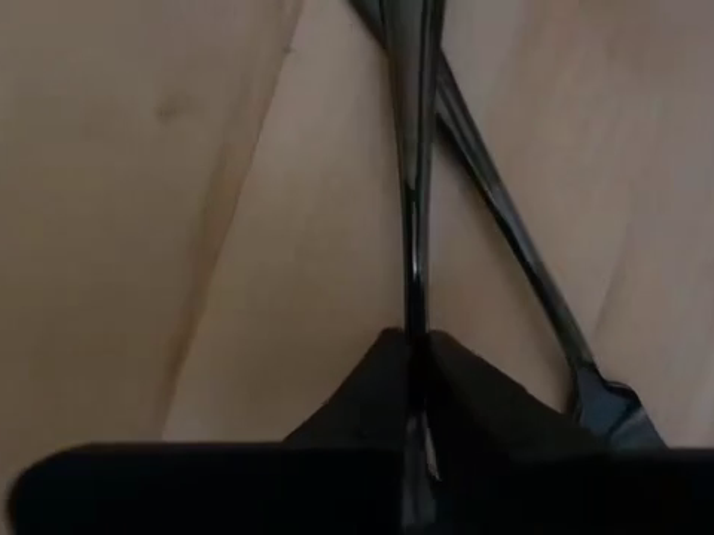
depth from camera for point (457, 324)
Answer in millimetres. 110 millimetres
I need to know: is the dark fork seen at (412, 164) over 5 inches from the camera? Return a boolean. false
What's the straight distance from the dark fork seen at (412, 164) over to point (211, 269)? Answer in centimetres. 4.7 centimetres
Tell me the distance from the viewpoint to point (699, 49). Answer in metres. 0.117 metres
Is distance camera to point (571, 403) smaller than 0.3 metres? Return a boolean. true
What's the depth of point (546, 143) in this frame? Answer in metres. 0.111 metres
